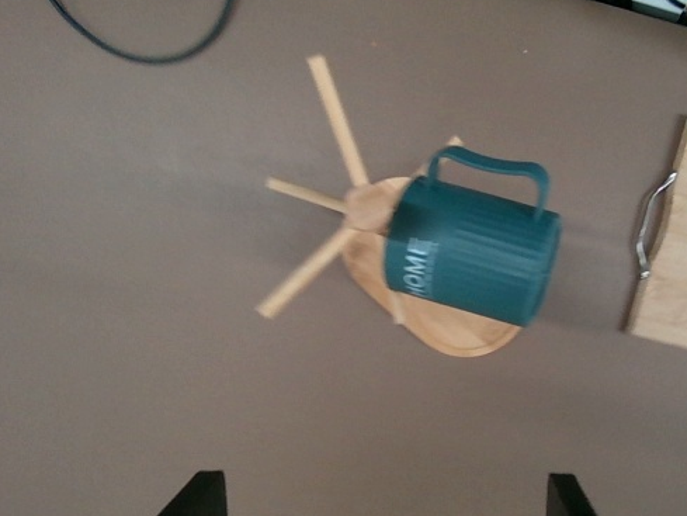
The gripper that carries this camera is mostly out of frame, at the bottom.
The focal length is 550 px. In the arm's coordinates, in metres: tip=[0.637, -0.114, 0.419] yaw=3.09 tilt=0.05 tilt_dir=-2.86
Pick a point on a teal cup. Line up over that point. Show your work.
Teal cup: pixel (469, 250)
Where the gripper would land: (391, 330)
Offset right in the image ≈ 0.049 m
Offset up in the image ≈ 0.079 m
Image right, in the arm's axes = (cos(yaw), sin(yaw)) = (cos(3.09), sin(3.09)) = (-0.999, 0.052)
Image up, in the arm's axes = (-sin(yaw), cos(yaw)) = (-0.052, -0.999)
Move = offset right × image right + offset up × image up = 0.049 × (-0.999, 0.052) + 0.079 × (-0.052, -0.999) = (-0.053, -0.076) m
Goal = tip + move = (0.637, -0.114) + (-0.053, -0.076) = (0.584, -0.190) m
Distance to move = √((-0.053)² + (-0.076)²) = 0.093 m
Lined up already (within 0.02 m)? 0.093 ≥ 0.02, so no
